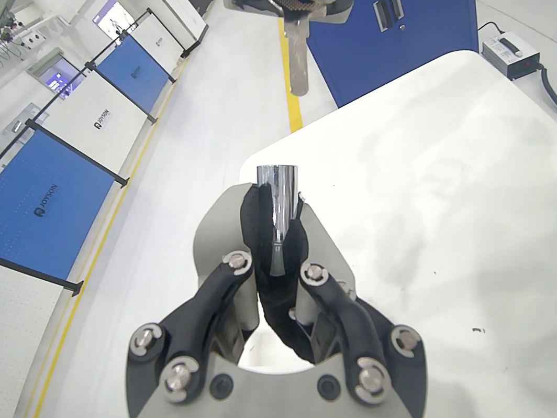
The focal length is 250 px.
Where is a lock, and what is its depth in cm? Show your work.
Location: (277, 212)
Opposite edges: (276, 165), (281, 274)
Size in the image = √((281 − 276)² + (274 − 165)²) = 109 px
True size ≈ 4.9 cm
Distance = focal length × true size / size in the image = 250 × 4.9 / 109 = 11.2 cm
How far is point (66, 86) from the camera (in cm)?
291.4
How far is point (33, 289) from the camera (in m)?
2.179
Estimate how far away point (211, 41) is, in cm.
481.0
